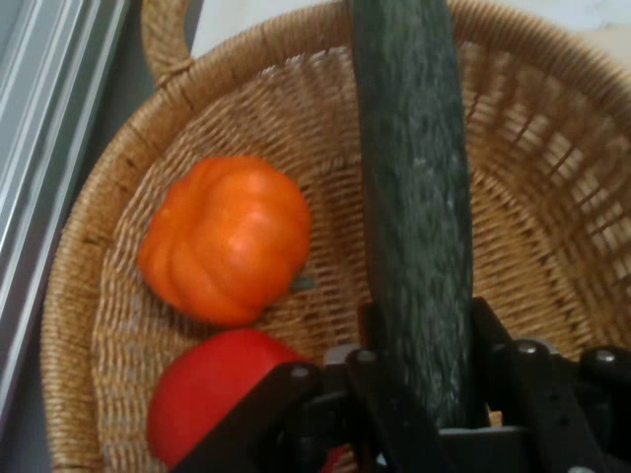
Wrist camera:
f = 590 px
measured depth of the orange pumpkin at (225, 239) (millimetres) = 235
pixel (286, 103) camera range (millimetres) = 293
the red vegetable at (212, 390) distance from viewpoint (millimetres) = 225
pixel (304, 335) depth from viewpoint (millimetres) = 283
